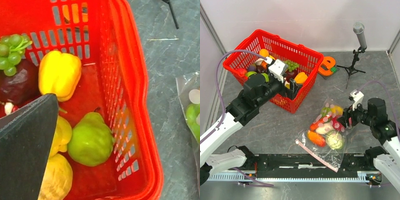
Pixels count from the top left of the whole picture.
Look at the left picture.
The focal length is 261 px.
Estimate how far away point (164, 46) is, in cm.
56.8
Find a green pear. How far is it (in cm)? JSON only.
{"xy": [91, 138], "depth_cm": 38.3}
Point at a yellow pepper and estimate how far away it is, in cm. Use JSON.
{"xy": [60, 73], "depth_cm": 44.2}
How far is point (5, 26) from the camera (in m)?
0.411
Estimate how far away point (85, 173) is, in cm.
42.1
